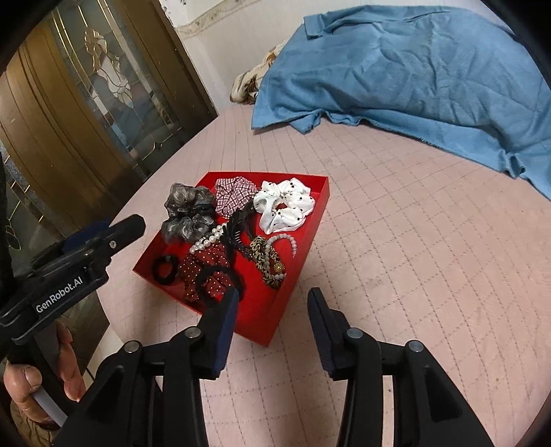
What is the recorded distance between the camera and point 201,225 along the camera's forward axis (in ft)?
1.00

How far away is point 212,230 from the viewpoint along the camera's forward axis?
31.6 cm

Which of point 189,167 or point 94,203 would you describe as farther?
point 94,203

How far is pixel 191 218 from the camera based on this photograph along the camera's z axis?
0.31m

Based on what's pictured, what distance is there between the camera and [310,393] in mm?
159

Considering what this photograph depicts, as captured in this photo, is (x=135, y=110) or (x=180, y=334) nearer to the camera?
(x=180, y=334)

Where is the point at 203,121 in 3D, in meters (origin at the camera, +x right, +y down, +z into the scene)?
(-0.388, -0.664, 1.033)

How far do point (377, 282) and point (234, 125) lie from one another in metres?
0.62

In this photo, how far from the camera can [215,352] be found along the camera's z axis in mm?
69

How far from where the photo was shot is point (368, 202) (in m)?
0.28

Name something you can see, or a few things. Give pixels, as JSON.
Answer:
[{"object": "glass door", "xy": [114, 83]}]

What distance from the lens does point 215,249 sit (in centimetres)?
26.6

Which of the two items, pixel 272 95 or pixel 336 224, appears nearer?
pixel 336 224

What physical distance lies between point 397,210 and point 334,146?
207 millimetres

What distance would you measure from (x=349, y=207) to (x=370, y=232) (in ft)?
0.17

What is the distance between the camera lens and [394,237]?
236 millimetres

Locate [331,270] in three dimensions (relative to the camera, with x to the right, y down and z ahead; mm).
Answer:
(69, 38, 239)

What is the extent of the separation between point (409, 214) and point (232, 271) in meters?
0.25
